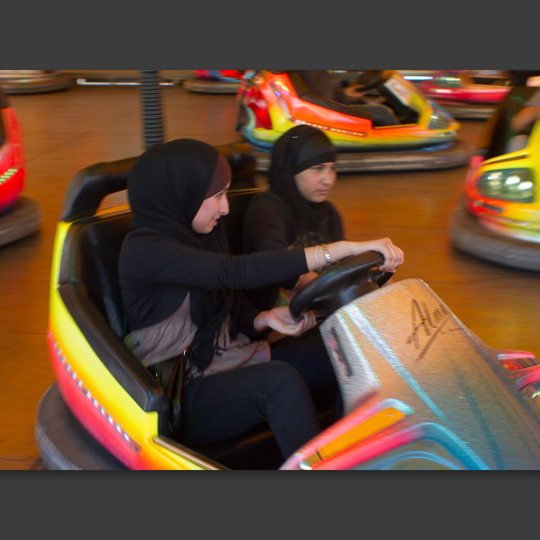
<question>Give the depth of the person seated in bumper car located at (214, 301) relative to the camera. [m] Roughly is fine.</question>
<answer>roughly 3.1m</answer>
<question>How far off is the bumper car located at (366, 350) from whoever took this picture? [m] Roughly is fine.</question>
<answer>roughly 2.8m</answer>
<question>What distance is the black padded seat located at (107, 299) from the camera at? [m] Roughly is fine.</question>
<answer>roughly 3.2m</answer>
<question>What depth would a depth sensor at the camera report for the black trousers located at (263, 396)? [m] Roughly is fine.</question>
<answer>roughly 2.9m</answer>
